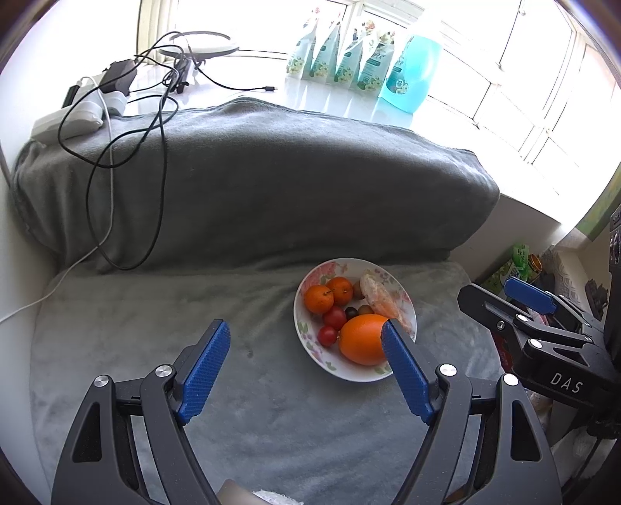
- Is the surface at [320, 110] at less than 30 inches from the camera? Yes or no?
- yes
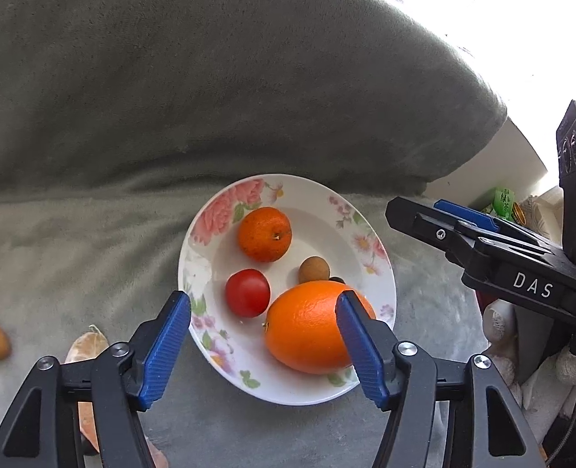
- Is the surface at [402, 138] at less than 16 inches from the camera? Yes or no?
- yes
